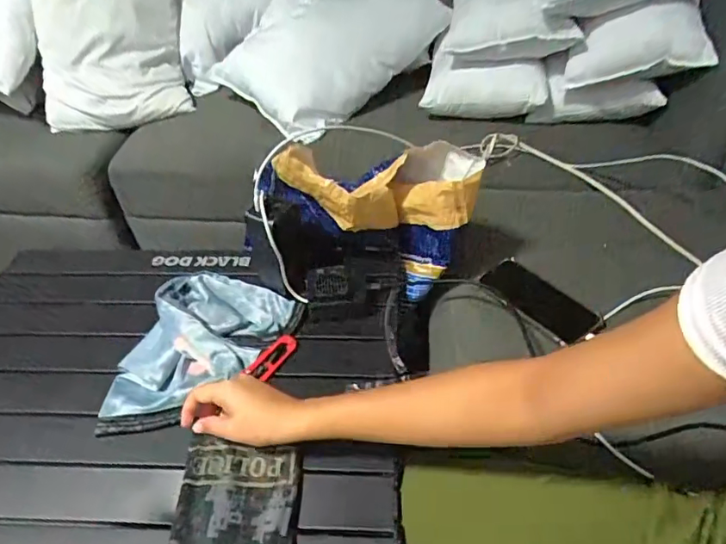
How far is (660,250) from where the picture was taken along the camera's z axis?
78.3 centimetres

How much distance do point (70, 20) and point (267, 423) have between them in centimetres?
106.4

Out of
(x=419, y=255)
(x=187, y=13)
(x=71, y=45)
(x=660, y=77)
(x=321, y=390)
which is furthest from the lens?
(x=187, y=13)

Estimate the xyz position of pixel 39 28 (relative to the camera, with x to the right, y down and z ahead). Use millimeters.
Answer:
(-710, -533, 1125)

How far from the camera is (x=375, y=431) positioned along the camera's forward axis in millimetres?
472

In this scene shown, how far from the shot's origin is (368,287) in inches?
27.05

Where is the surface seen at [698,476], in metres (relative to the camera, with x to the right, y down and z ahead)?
(0.361, 0.220, 0.553)

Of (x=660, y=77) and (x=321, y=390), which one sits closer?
(x=321, y=390)

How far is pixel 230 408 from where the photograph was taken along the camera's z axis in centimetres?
50.6

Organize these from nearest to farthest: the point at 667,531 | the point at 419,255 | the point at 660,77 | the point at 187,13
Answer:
the point at 667,531, the point at 419,255, the point at 660,77, the point at 187,13

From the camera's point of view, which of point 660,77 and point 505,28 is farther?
point 505,28

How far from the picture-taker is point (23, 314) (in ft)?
2.32

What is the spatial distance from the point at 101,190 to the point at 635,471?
113.5 centimetres

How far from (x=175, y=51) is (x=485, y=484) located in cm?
114.3

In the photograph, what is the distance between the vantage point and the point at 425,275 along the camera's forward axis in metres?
0.73

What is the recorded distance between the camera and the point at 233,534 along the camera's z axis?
1.555 feet

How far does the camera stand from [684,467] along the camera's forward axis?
55.5 centimetres

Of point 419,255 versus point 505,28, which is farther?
point 505,28

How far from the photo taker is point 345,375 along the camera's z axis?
61.2cm

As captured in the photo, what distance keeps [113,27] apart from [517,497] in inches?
48.67

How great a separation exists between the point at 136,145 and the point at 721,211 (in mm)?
1134

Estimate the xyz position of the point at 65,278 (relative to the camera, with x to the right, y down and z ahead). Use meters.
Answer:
(-0.435, 0.009, 0.750)

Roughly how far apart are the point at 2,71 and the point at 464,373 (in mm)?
1233
